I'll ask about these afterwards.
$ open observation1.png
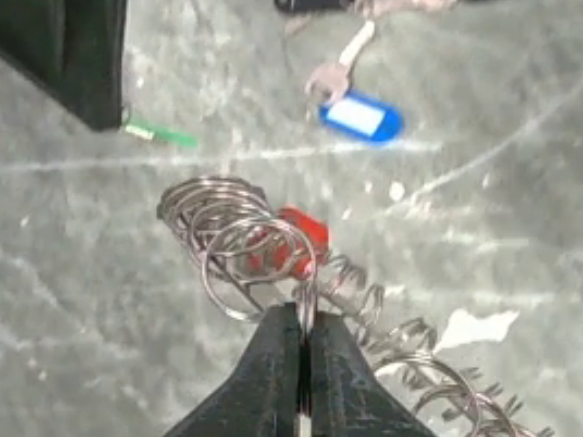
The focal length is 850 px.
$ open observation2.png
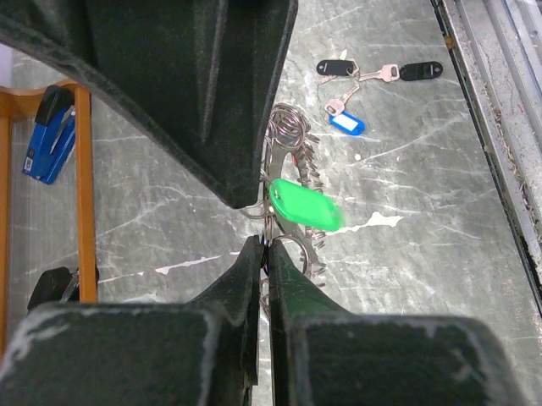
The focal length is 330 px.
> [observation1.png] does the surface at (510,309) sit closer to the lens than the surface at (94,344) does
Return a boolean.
True
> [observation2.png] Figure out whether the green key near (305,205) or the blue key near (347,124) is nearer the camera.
The green key
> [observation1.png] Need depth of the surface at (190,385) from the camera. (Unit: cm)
46.3 centimeters
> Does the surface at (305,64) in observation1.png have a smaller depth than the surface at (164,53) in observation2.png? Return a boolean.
False
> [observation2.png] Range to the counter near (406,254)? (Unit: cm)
37.1 centimeters
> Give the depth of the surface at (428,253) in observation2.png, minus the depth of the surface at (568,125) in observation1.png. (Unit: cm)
-6.5 centimeters
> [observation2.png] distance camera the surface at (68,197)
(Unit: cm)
52.6 centimeters
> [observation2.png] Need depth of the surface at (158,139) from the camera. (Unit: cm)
9.9 centimeters
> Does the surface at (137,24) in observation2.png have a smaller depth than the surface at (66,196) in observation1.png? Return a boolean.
True
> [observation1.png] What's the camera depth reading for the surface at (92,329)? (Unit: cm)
48.8 centimeters
